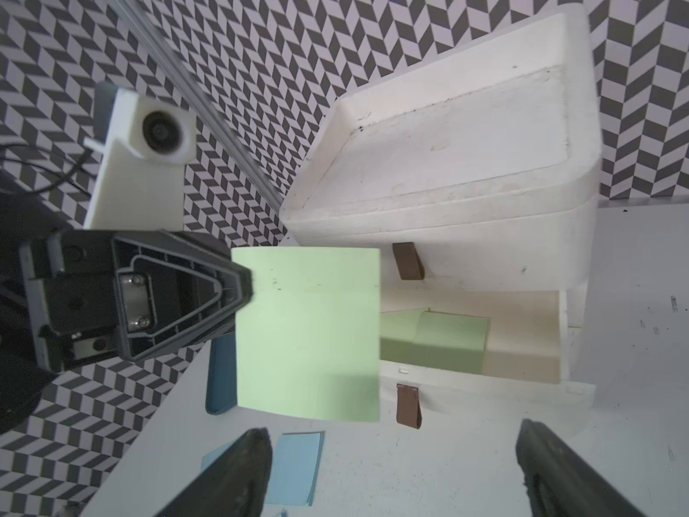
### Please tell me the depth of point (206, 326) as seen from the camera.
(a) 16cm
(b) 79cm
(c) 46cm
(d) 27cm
a

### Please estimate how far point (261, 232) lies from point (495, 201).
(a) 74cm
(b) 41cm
a

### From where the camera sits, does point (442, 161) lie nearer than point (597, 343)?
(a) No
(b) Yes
b

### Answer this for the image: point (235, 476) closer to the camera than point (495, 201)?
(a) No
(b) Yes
b

